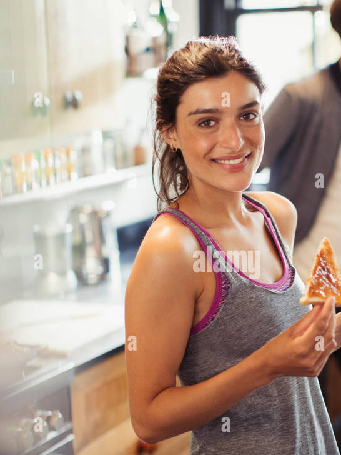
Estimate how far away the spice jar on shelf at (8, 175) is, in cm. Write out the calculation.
Edge pixels: (6, 159), (8, 196)
Actual size ≈ 11.0 cm
Apparent size = √((8 − 6)² + (196 − 159)²) = 37 px
Focal length ≈ 810 px
Depth = focal length × actual size ÷ apparent size = 810 × 11.0 ÷ 37 = 240.8 cm
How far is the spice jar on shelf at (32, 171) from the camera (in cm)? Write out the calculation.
Edge pixels: (32, 152), (33, 190)
Actual size ≈ 12.1 cm
Apparent size = √((33 − 32)² + (190 − 152)²) = 38 px
Depth = focal length × actual size ÷ apparent size = 810 × 12.1 ÷ 38 = 257.9 cm
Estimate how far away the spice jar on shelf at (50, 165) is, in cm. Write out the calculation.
Edge pixels: (49, 148), (51, 186)
Actual size ≈ 12.2 cm
Apparent size = √((51 − 49)² + (186 − 148)²) = 38 px
Depth = focal length × actual size ÷ apparent size = 810 × 12.2 ÷ 38 = 260.1 cm
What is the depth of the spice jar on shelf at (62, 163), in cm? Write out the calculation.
Edge pixels: (60, 148), (62, 182)
Actual size ≈ 11.7 cm
Apparent size = √((62 − 60)² + (182 − 148)²) = 34 px
Depth = focal length × actual size ÷ apparent size = 810 × 11.7 ÷ 34 = 278.7 cm
